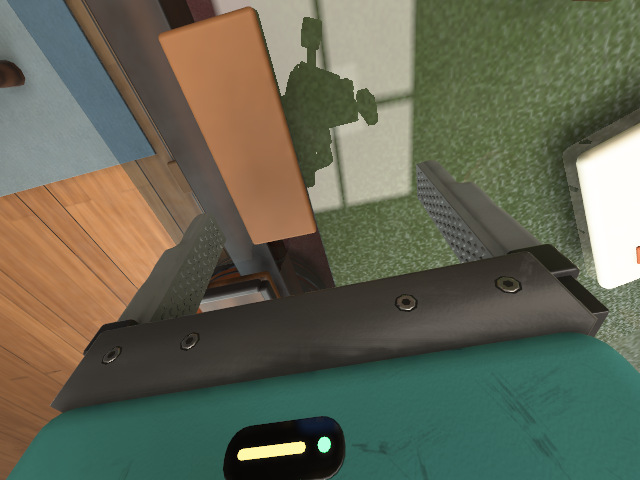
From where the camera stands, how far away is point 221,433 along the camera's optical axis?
0.152ft

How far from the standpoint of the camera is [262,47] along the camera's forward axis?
16.7cm

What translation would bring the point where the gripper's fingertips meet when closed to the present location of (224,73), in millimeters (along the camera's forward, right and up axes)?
(22, -57, 85)

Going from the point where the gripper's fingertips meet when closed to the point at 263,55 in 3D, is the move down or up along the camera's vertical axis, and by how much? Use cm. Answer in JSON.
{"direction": "up", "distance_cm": 9.3}

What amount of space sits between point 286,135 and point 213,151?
5.5 cm

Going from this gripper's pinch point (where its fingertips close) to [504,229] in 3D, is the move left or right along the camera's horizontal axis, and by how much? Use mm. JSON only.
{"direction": "right", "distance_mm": 61}

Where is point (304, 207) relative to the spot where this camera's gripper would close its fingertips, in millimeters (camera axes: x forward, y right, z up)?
(79, -10, 8)

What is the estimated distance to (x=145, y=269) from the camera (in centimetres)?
129.8

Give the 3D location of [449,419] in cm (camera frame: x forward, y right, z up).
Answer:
(4.0, 1.9, -2.6)

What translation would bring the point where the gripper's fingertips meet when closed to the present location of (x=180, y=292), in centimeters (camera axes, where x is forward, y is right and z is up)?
(-4.0, -5.3, -4.1)

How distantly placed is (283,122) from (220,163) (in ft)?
0.187

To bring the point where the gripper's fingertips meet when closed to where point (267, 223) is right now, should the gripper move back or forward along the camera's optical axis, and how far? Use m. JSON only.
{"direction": "forward", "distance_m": 0.087}

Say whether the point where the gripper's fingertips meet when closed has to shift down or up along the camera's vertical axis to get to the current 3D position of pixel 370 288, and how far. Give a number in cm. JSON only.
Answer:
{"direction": "down", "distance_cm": 3.1}

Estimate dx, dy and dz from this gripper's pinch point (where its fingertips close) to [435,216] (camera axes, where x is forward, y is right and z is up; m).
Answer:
(-0.028, 0.055, -0.009)

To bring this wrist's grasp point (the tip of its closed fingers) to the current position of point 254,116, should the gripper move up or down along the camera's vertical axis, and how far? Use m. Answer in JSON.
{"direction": "up", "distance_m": 0.065}

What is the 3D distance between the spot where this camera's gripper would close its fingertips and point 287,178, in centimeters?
7.3

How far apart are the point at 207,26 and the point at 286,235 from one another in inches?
5.98

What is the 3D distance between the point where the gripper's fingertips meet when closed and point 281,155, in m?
0.073

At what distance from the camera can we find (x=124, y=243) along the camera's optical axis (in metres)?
1.209

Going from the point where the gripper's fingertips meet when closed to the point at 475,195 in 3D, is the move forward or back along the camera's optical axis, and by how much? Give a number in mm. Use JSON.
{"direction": "back", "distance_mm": 47}
